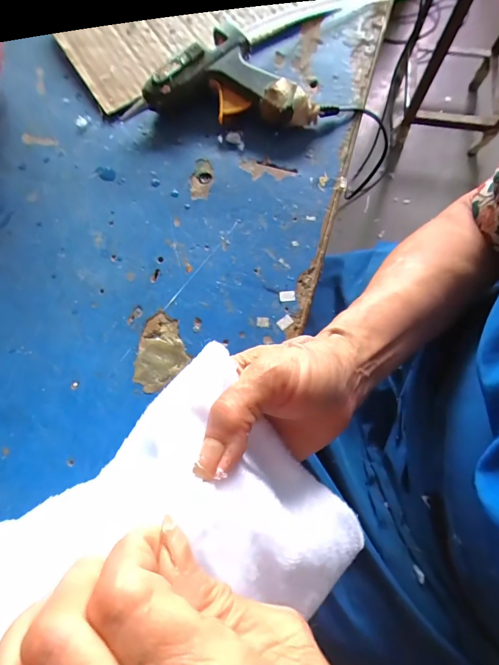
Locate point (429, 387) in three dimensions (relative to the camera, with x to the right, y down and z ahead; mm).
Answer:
(153, 47, 308)

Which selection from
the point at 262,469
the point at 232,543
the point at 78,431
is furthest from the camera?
the point at 78,431

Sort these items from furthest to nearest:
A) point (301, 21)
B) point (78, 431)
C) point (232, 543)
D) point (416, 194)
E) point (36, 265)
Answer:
point (416, 194) > point (301, 21) > point (36, 265) > point (78, 431) > point (232, 543)

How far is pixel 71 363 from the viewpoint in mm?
275

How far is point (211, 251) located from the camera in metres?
0.300

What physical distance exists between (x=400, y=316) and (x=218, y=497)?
0.160 meters

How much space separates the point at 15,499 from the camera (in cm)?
24.6

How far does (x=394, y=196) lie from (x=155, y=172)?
93.1cm

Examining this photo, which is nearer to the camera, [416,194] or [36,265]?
[36,265]

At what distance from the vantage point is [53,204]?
0.315 metres

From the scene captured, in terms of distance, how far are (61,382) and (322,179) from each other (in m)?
0.271

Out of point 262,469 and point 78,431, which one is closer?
point 262,469

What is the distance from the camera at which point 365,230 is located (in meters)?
1.109

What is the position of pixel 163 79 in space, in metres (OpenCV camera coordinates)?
(-0.076, -0.223, 0.319)

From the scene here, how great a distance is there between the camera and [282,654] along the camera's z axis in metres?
0.107

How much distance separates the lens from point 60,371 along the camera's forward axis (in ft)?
0.896

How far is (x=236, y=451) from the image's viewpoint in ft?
0.498

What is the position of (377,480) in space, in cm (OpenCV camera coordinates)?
(11.2, 12.9, 31.6)

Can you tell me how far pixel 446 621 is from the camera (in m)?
0.263

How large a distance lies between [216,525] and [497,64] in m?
1.258

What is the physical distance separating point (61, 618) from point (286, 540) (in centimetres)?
10.0

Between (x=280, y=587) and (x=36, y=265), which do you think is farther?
(x=36, y=265)

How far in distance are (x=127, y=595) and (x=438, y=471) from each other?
0.251m
